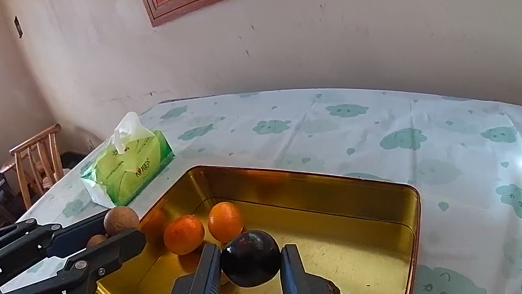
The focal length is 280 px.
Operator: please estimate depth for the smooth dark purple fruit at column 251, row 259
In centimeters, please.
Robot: About 11.1 centimeters.
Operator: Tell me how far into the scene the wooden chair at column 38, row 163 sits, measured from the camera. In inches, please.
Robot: It's 42.6 inches away.
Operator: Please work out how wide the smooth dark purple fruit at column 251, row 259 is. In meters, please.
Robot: Around 0.026 meters, I'd say.
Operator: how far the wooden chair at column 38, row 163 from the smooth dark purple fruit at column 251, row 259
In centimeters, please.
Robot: 142.6 centimeters or so.
